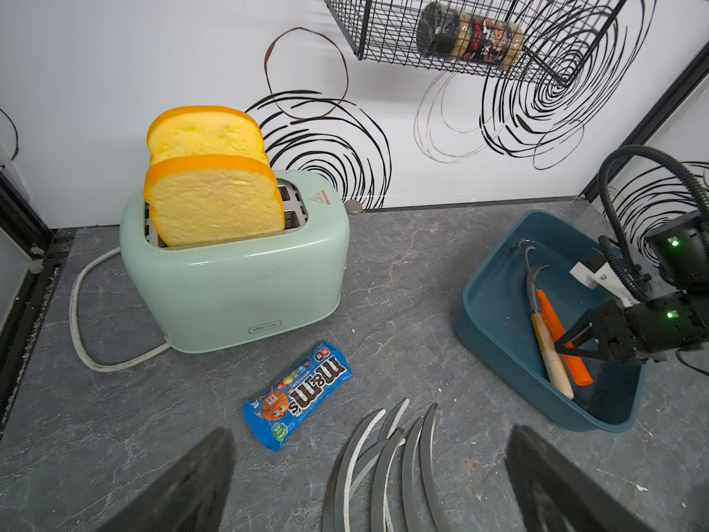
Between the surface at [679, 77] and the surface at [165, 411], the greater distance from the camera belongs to the surface at [679, 77].
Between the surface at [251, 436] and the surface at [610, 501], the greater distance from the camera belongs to the surface at [251, 436].
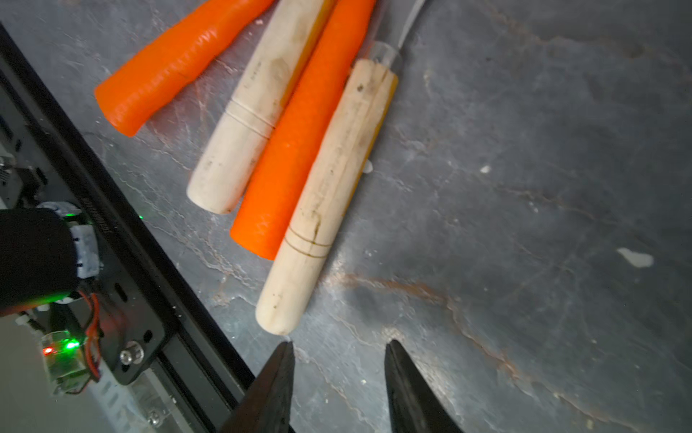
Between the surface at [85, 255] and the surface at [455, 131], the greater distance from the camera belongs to the surface at [85, 255].
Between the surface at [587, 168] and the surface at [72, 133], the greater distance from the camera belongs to the surface at [72, 133].
